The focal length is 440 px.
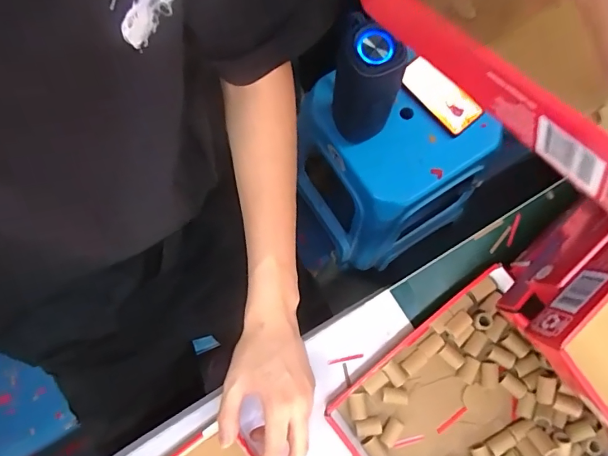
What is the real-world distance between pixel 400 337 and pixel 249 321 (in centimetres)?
16.4

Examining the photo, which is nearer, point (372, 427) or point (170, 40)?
point (170, 40)

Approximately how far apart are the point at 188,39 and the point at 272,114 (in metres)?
0.111

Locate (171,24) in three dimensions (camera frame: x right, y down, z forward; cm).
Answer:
(-9.3, -14.4, 32.6)

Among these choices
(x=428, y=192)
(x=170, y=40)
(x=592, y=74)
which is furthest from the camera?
(x=428, y=192)

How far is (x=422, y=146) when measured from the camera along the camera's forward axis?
0.803 metres

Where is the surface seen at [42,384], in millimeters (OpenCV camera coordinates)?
(-719, 435, 1227)

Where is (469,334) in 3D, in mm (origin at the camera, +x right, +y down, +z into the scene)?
(177, 114, 450)

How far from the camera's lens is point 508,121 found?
219 millimetres

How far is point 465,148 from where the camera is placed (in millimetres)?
788

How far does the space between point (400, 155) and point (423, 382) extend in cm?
45.5

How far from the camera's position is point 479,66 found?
21.4cm

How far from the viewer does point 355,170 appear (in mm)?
799

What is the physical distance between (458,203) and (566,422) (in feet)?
2.219

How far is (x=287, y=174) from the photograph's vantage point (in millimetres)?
447

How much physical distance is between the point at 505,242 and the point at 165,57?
395 mm

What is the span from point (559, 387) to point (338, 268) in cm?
83.5

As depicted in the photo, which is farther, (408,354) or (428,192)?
(428,192)

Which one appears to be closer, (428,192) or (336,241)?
(428,192)

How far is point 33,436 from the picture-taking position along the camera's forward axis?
1187 mm

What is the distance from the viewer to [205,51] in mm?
360

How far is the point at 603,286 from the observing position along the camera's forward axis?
0.902 ft

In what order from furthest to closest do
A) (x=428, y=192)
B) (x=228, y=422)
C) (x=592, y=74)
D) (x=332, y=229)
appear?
1. (x=332, y=229)
2. (x=428, y=192)
3. (x=228, y=422)
4. (x=592, y=74)
